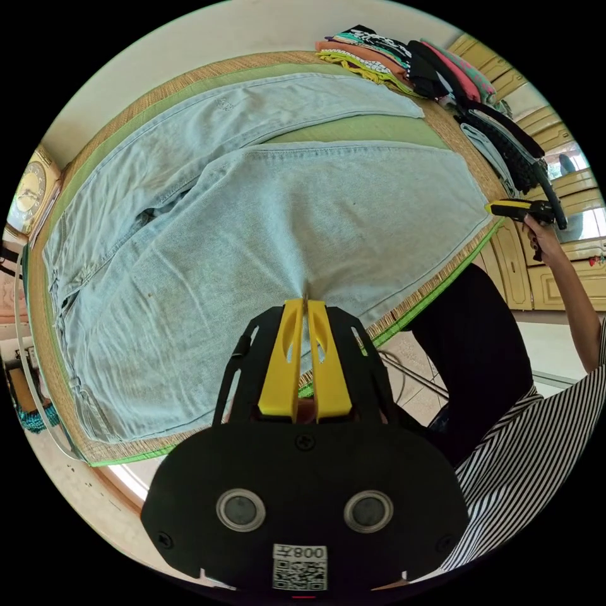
Of the point at x=166, y=353 and the point at x=403, y=396, the one in front from the camera's view is the point at x=166, y=353.
The point at x=396, y=432 appears at a camera distance of 48 millimeters.
Judging by eye, the point at x=283, y=457 is 43 millimeters from the camera.
From where the picture was taken, the point at x=172, y=385 is about 167 millimeters away.
The distance from the point at x=283, y=457 to the point at x=172, y=385 is 203 millimeters.
From the lens, the point at x=272, y=217 is about 175 millimeters away.
The estimated depth of the point at x=329, y=249 from the camera is 182 millimeters.
